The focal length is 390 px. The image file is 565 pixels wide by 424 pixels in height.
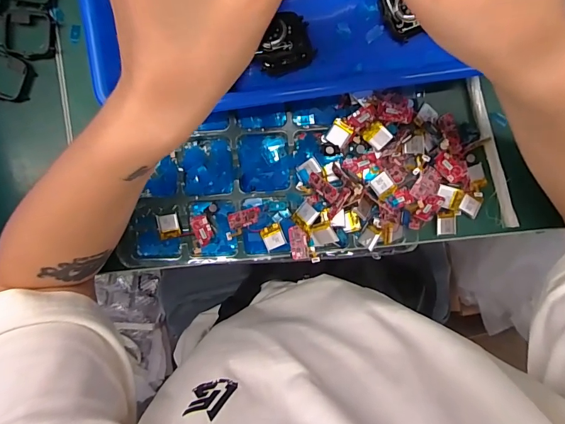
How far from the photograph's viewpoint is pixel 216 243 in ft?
1.15

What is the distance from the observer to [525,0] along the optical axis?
0.485 ft

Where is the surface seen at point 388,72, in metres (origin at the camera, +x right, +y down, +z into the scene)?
(0.088, -0.116, 0.323)

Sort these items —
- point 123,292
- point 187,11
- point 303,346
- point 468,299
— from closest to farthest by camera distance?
point 187,11, point 303,346, point 468,299, point 123,292

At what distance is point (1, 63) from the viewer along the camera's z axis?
13.21 inches

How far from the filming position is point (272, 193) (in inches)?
13.33

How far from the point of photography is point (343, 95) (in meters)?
0.33

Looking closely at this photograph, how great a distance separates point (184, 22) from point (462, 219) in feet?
0.97

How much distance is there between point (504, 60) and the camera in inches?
6.46

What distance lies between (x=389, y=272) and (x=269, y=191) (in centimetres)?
20.1

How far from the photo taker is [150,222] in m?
0.35

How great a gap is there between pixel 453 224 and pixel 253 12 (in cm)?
26.9

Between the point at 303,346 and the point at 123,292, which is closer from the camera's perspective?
the point at 303,346

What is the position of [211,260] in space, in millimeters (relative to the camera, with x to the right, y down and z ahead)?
(-63, 43, 342)

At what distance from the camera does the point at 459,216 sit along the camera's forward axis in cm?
34.9

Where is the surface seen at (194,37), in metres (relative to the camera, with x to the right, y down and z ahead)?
(-0.034, -0.067, 0.148)

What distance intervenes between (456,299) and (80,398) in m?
0.74

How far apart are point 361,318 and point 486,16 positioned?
0.25 m

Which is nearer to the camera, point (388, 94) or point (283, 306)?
point (388, 94)

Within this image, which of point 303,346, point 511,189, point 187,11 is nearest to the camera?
point 187,11

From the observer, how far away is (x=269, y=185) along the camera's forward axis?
1.111 ft

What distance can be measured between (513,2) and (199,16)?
12.0cm

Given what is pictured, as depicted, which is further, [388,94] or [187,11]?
[388,94]
